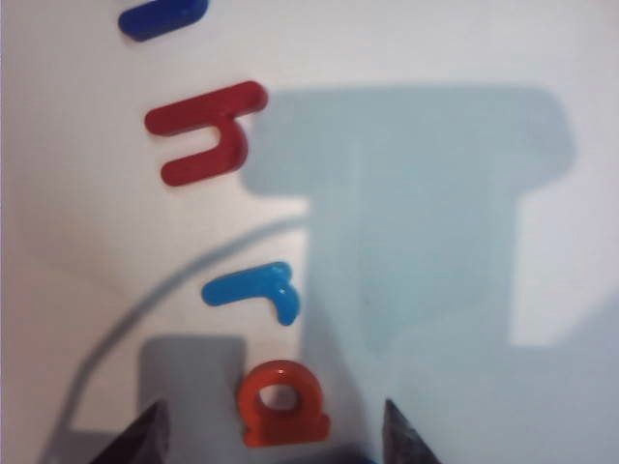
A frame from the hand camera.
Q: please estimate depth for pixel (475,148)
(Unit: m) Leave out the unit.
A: 0.113
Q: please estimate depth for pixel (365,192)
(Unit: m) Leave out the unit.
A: 0.116
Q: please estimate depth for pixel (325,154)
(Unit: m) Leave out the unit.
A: 0.116
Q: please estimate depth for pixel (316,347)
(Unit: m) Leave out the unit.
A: 0.120
